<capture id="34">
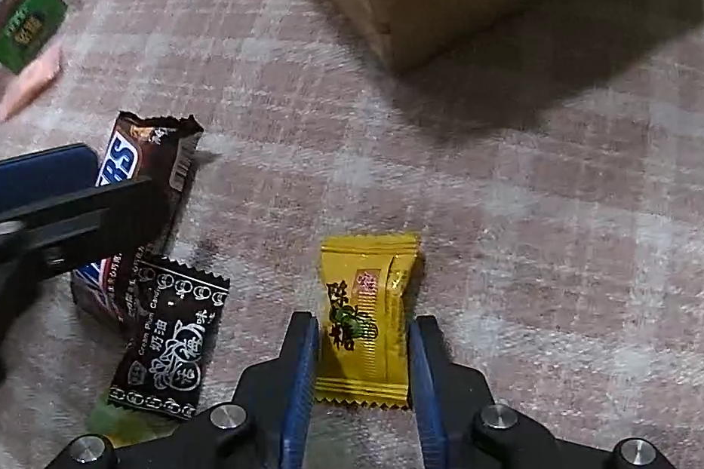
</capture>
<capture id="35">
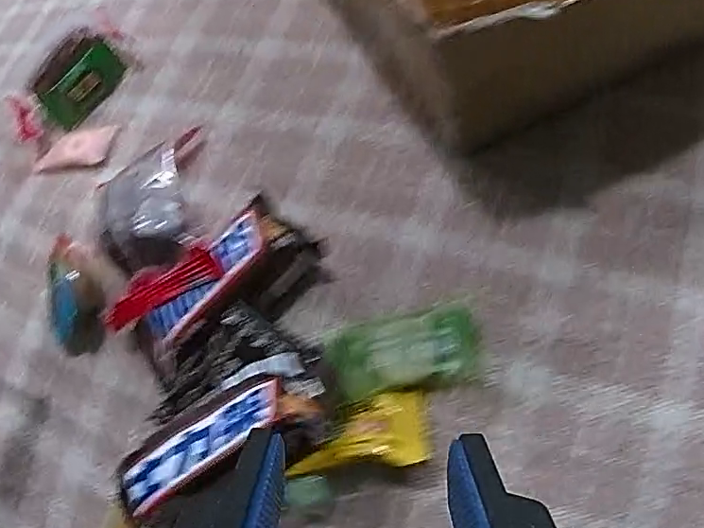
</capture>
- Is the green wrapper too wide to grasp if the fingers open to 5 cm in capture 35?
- No.
